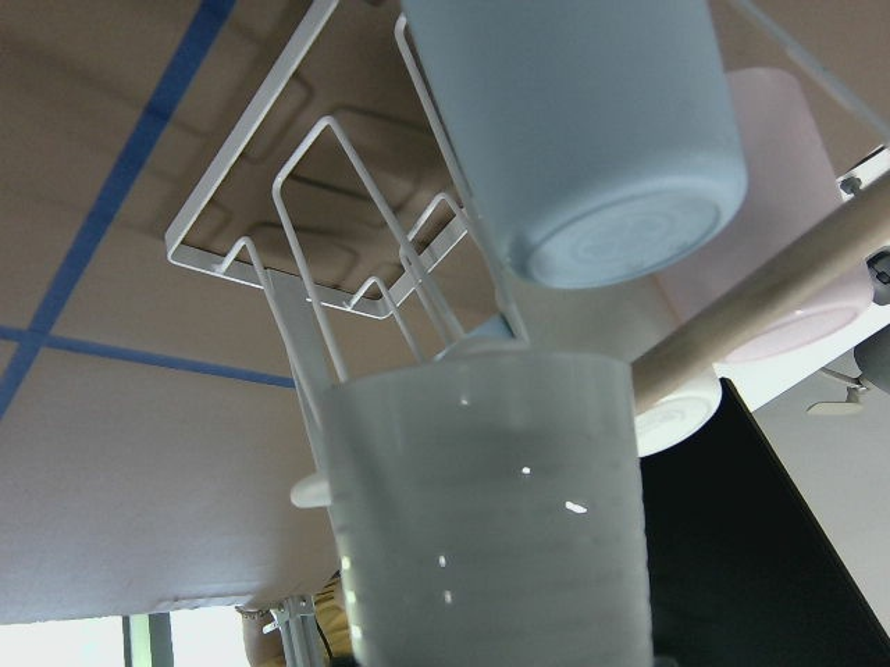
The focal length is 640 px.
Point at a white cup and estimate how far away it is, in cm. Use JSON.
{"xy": [487, 510], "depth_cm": 10.9}
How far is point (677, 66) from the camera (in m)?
0.129
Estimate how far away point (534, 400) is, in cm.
11.2
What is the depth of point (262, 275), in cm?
30.6
